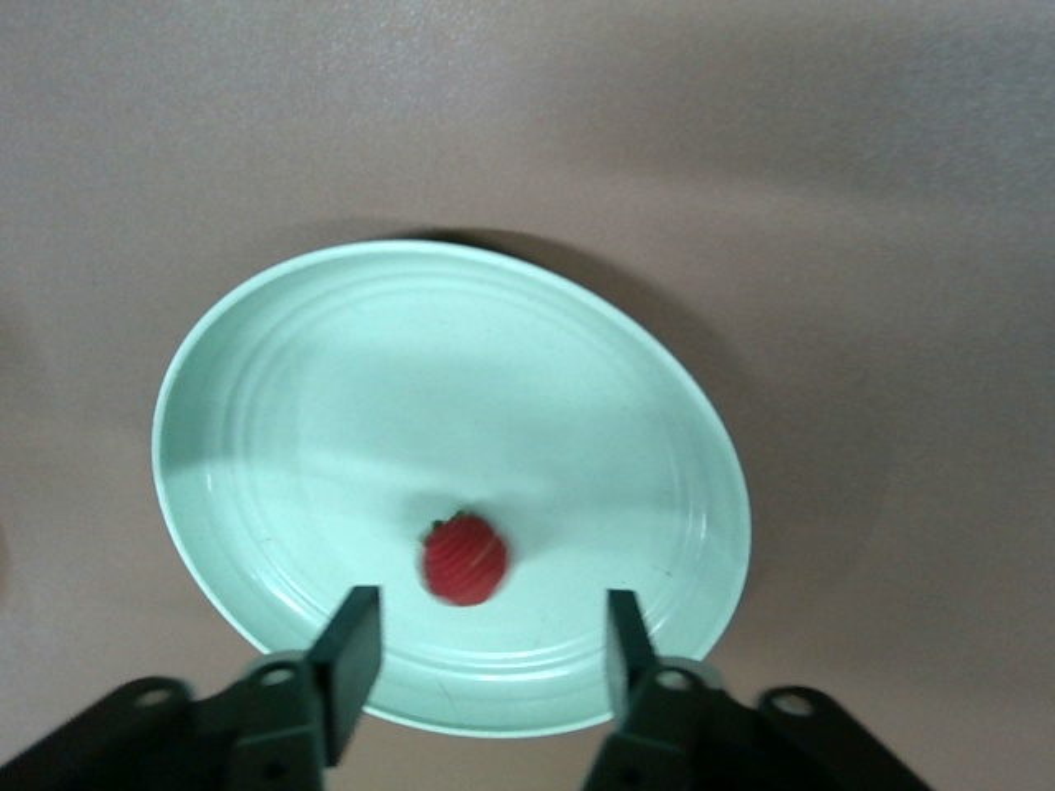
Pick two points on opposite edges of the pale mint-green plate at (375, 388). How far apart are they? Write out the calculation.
Actual size ≈ 19.3 cm
Edges: (188, 336), (717, 636)
Size in the image = √((717 - 188)² + (636 - 336)²) = 608 px
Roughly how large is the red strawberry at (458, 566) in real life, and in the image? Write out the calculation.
Actual size ≈ 3.2 cm
Edges: (440, 597), (486, 521)
Size in the image = √((486 - 440)² + (597 - 521)²) = 89 px
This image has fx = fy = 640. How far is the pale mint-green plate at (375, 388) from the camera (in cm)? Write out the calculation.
Distance from the camera = focal length · actual size / size in the image = 640 · 19.3 / 608 = 20.3 cm
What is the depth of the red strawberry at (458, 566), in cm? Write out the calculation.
Distance from the camera = focal length · actual size / size in the image = 640 · 3.2 / 89 = 23.0 cm
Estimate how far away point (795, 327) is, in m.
0.189
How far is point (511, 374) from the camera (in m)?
0.203
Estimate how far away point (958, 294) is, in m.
0.178
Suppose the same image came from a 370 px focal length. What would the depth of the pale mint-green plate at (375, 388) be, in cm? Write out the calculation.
Distance from the camera = focal length · actual size / size in the image = 370 · 19.3 / 608 = 11.7 cm
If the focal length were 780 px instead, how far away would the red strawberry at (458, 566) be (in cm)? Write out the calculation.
Distance from the camera = focal length · actual size / size in the image = 780 · 3.2 / 89 = 28.0 cm
